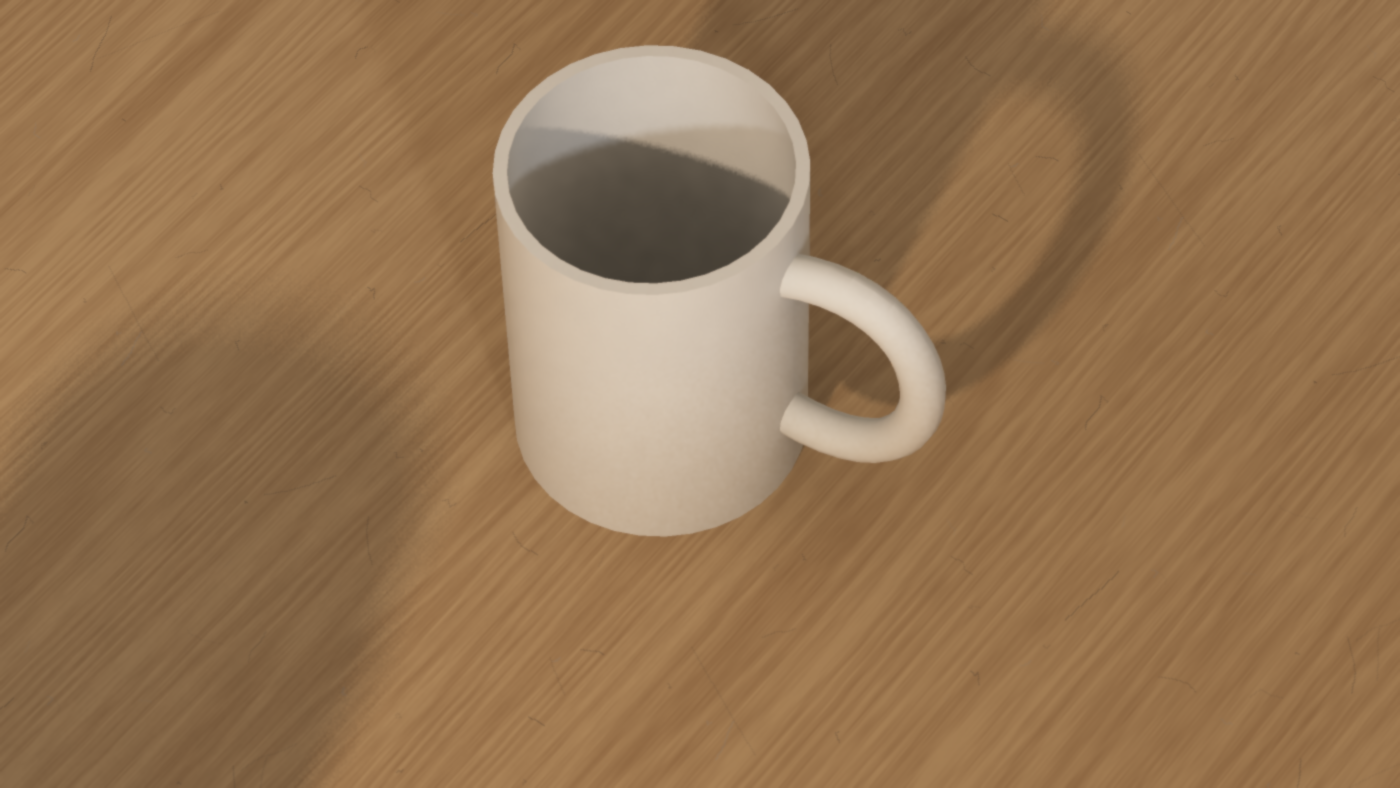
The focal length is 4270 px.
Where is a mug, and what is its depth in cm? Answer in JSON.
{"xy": [691, 355], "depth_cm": 90.6}
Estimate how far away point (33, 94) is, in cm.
103.8
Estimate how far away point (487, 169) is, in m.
1.022
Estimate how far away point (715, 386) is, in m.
0.918
